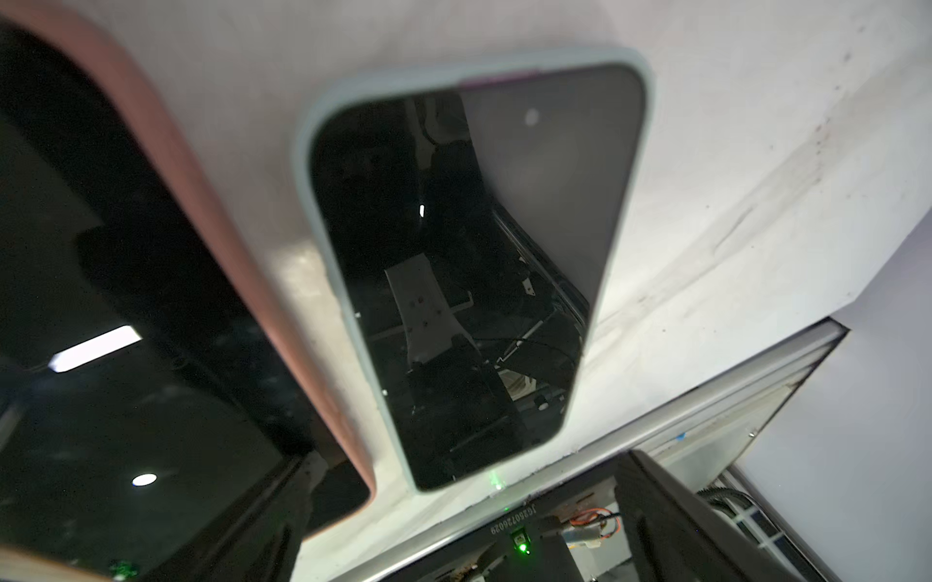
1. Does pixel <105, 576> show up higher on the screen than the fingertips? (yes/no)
No
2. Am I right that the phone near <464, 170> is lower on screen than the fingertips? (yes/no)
No
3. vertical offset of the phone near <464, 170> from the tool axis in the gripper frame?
7.7 centimeters up
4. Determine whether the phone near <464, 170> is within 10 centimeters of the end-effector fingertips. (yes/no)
Yes
